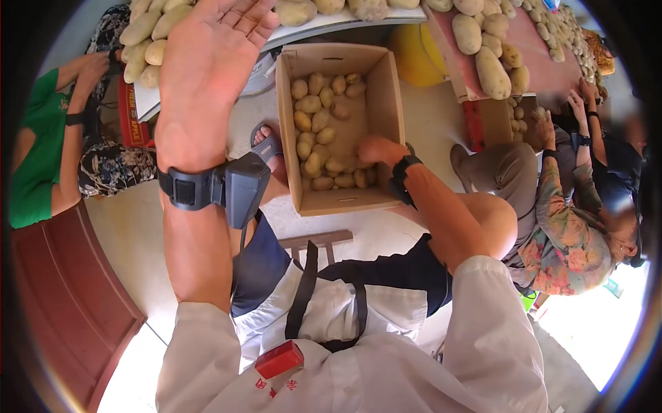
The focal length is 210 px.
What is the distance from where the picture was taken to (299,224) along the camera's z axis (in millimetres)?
762

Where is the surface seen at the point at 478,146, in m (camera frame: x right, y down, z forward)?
(0.576, -0.246, 0.655)

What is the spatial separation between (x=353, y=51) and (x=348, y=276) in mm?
559

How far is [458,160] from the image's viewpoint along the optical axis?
71.6 cm

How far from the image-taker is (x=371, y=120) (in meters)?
0.637

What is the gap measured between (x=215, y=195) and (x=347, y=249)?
66.7 centimetres

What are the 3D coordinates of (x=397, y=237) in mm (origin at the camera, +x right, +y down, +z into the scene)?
(258, 111, 800)

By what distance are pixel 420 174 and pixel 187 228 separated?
34.9cm

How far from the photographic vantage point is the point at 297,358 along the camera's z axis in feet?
0.634

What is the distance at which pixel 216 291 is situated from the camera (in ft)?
0.720

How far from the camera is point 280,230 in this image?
2.487 feet

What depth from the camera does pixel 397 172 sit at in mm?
389

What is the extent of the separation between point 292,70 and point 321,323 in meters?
0.641

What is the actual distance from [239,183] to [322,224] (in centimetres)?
63.1

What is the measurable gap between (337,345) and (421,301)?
17.9 cm

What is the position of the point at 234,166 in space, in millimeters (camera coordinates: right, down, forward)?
(-74, -33, 148)

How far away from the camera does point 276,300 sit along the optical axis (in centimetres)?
34.2

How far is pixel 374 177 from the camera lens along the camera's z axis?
683 mm
